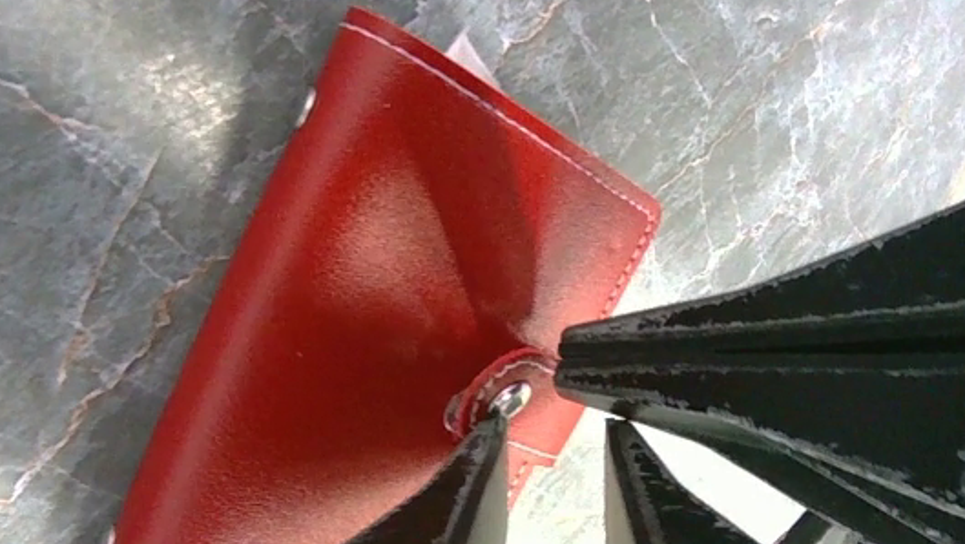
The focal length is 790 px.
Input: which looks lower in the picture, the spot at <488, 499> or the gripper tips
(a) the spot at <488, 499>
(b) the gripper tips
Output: (a)
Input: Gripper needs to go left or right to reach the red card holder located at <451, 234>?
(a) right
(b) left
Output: (b)
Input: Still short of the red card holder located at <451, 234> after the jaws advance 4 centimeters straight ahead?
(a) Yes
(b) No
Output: (b)
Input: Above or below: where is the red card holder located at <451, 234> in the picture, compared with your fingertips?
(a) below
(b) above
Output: (b)
